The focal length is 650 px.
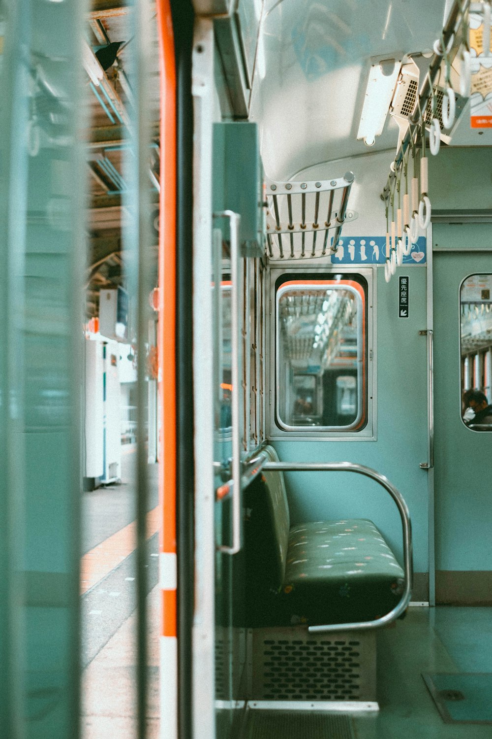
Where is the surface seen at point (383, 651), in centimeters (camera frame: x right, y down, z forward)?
(73, 150, 349)

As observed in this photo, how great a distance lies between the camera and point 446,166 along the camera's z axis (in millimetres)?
4414

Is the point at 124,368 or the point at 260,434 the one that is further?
the point at 124,368

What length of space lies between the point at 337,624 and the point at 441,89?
241cm

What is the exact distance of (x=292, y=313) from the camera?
15.1 feet

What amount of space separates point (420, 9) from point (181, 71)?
1.98m

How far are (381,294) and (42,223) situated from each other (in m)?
3.87

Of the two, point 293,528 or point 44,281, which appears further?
point 293,528

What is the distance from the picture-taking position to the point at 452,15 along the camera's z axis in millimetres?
2193

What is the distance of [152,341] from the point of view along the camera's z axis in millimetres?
1772

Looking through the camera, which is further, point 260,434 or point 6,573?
point 260,434

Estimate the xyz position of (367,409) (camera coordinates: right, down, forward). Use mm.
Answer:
(837, 277, 4504)

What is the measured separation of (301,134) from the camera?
13.3 ft

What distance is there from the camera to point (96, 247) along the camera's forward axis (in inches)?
164

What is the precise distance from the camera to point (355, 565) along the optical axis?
9.93 feet

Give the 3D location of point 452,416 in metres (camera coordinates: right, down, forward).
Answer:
(1.40, 0.31, 4.41)

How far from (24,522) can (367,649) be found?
2.46 m

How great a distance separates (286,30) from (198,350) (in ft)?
7.21

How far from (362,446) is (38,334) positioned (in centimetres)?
387

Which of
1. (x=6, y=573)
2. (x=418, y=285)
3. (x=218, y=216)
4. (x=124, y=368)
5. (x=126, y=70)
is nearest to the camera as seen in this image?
(x=6, y=573)

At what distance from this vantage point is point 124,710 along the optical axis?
9.30 ft

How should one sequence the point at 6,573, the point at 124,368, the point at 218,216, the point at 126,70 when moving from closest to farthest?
the point at 6,573 < the point at 218,216 < the point at 126,70 < the point at 124,368

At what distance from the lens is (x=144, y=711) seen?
133 centimetres
